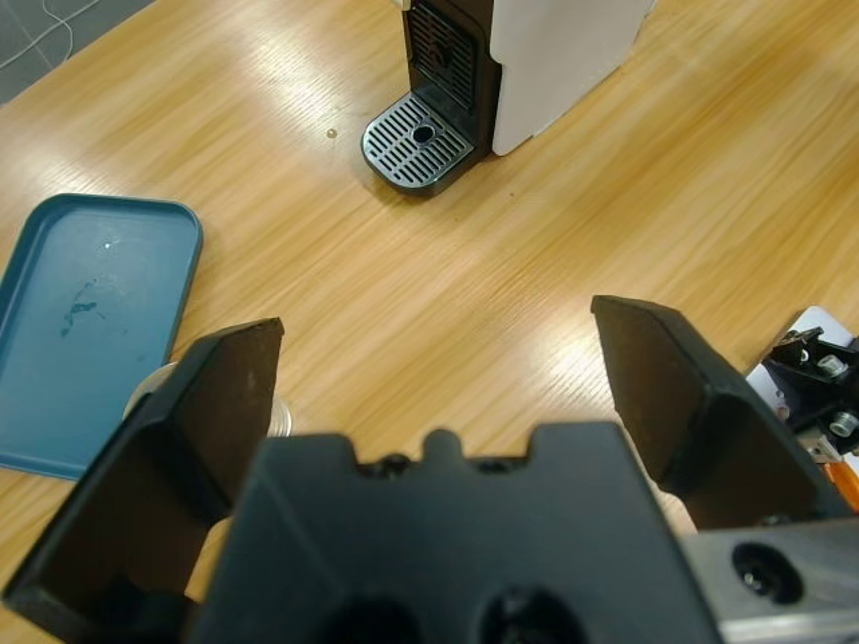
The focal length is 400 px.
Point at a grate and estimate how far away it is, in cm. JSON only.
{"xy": [412, 146], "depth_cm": 34.4}
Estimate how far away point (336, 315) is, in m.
0.335
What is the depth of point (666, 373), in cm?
8.6
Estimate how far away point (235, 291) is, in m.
0.342
